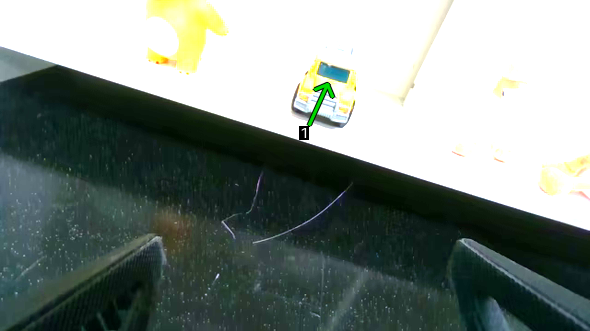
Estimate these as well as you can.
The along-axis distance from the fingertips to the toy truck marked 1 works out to 22.9 centimeters.
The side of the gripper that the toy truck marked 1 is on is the right.
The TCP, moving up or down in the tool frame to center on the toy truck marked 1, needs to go 1.5 centimeters up.
